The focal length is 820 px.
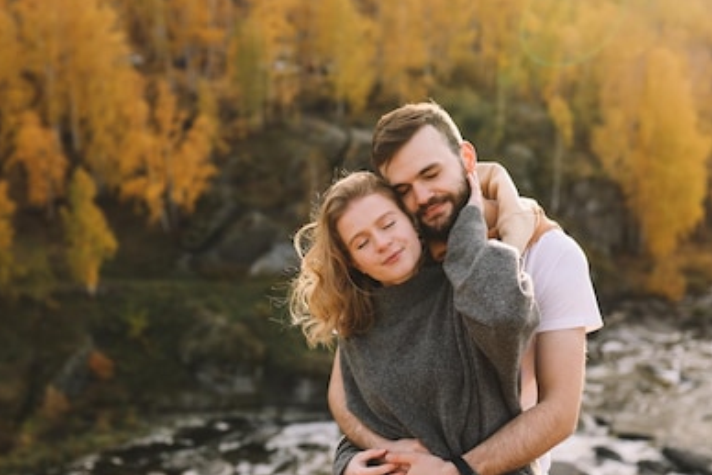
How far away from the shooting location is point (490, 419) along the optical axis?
3.31 metres

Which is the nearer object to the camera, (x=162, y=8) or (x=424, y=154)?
(x=424, y=154)

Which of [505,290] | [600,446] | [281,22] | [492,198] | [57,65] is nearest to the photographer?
[505,290]

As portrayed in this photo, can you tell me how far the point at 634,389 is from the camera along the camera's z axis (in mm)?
26665

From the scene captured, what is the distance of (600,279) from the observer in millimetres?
36050

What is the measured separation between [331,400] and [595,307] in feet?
4.41

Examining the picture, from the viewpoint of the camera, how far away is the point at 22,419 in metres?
25.0

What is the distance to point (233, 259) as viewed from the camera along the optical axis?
3405 cm

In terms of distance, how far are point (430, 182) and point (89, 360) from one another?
2616cm

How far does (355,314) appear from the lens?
3463 millimetres

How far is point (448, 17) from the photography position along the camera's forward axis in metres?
49.3

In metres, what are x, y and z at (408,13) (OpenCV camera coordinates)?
(2.96, -12.75, 47.07)

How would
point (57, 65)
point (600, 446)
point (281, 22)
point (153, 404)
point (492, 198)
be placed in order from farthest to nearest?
point (281, 22) → point (57, 65) → point (153, 404) → point (600, 446) → point (492, 198)

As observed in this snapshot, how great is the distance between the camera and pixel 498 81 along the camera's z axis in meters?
46.2

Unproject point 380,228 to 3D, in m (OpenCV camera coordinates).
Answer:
(0.10, -0.04, 3.36)

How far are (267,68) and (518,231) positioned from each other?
38.2 m

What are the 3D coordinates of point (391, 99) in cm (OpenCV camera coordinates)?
(197, -763, 4578)

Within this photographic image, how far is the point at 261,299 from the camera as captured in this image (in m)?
31.6

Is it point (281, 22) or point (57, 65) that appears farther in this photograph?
point (281, 22)

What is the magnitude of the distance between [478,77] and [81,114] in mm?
24251

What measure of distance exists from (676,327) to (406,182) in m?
31.7

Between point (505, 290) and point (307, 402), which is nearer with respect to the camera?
point (505, 290)

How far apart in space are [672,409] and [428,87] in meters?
26.6
